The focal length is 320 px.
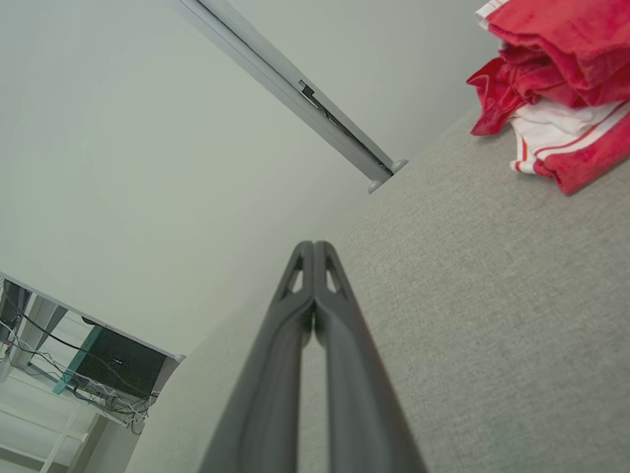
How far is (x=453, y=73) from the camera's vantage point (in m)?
0.583

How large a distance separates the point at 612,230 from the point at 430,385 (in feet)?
0.430

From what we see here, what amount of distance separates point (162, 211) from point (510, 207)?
2.576ft

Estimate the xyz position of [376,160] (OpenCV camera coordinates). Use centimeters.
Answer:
(13.5, -16.9, 71.1)

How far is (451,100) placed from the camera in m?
0.612

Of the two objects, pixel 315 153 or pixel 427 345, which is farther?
pixel 315 153

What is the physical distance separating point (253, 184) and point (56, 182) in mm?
489

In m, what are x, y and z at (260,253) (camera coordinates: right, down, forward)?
(-0.149, 0.046, 0.878)

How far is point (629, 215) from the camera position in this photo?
0.160 meters

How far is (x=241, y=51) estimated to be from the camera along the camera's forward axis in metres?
0.583

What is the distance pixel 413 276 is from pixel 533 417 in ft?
0.412

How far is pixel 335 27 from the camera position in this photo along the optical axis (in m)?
0.549

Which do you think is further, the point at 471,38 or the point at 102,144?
the point at 102,144

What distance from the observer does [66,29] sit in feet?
1.875

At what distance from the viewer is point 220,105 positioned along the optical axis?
641 millimetres

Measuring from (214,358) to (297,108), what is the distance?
1.589 ft

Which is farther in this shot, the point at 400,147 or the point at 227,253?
the point at 227,253

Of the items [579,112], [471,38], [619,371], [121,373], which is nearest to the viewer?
[619,371]

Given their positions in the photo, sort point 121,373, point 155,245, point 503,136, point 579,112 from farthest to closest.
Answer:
point 121,373 → point 155,245 → point 503,136 → point 579,112

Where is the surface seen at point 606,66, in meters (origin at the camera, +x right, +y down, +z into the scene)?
(0.156, -0.092, 0.163)

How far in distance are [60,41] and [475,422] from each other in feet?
2.764

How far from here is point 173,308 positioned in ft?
3.427

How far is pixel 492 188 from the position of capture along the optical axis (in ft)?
0.814
